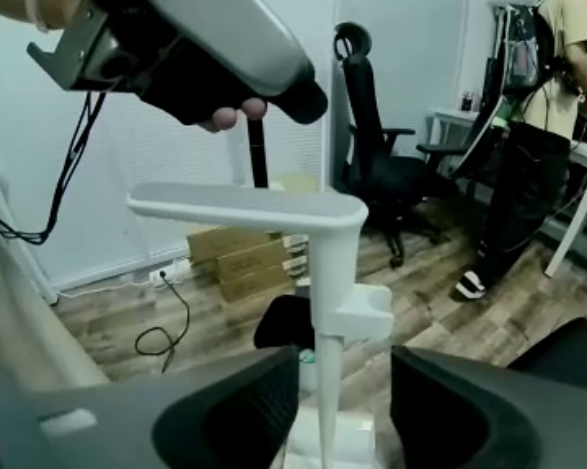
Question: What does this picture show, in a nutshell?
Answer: It shows a room with a wood-look floor seen from a gripper, with a white upright object in front and an office chair, cardboard boxes and a standing person behind.

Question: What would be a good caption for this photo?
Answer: A gripper's-eye view of a white T-shaped object in a busy workroom.

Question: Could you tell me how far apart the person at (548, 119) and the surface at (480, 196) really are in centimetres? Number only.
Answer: 152.0

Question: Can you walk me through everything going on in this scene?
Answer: Two dark gripper jaws reach in from the bottom of the frame near a white object with a flat, arm-like top, while a hand holds a grey and black device above it. Behind them, cardboard boxes and loose cables sit on a wood-look floor. A black office chair stands farther back, and someone in dark trousers is standing on the right.

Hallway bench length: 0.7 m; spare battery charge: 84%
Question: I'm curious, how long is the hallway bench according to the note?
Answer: The hallway bench is 0.7 m long.

